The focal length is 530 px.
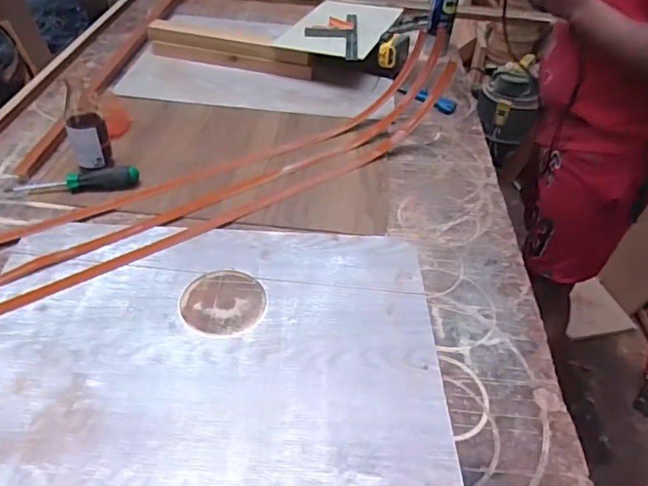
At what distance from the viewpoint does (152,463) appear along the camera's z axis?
562mm

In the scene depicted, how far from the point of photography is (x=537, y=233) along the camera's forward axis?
3.940 ft

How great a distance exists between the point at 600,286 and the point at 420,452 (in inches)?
61.86

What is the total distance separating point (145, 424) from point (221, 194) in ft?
1.374

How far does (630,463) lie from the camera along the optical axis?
4.969ft

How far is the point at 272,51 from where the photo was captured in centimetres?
118.8

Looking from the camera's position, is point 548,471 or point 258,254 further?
point 258,254

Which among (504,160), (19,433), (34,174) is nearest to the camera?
(19,433)

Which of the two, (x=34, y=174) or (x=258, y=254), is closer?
(x=258, y=254)

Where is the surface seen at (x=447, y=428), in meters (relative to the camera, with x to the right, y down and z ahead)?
(0.143, 0.213, 0.611)

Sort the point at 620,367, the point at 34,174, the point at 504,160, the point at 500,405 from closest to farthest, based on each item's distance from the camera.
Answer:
1. the point at 500,405
2. the point at 34,174
3. the point at 620,367
4. the point at 504,160

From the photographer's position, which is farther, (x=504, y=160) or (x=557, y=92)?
(x=504, y=160)

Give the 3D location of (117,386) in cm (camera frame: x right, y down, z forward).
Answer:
(-24.6, 17.1, 62.9)

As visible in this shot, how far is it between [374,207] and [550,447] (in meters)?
0.447

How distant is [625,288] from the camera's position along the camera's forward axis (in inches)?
73.35

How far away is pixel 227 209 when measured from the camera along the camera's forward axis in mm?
867

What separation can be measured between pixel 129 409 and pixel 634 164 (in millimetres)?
998

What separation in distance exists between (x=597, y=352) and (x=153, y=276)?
1.545 meters

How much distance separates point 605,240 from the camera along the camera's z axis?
113.5 centimetres

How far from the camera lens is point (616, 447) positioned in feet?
5.121

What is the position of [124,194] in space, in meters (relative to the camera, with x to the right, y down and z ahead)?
(-0.332, -0.081, 0.871)

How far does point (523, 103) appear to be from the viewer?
2174 millimetres

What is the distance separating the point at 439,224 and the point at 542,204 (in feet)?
1.413
